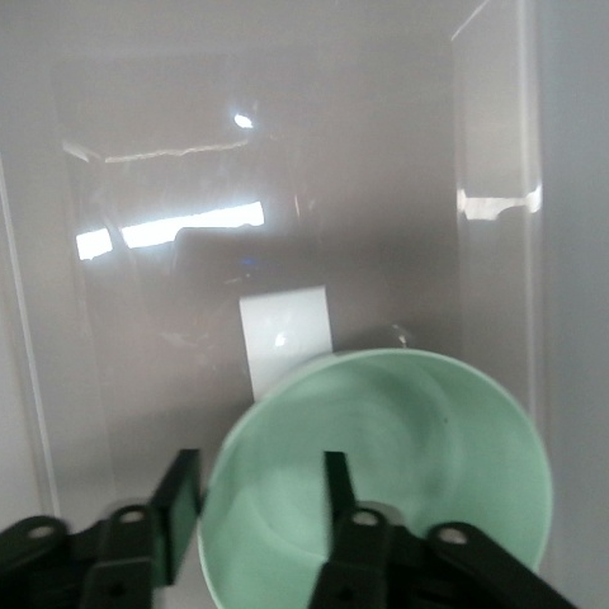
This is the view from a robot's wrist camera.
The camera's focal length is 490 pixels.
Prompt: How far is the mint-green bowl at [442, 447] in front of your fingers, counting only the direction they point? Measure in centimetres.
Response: about 4.4 centimetres

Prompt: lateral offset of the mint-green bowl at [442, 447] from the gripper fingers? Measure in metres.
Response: right 0.074 metres

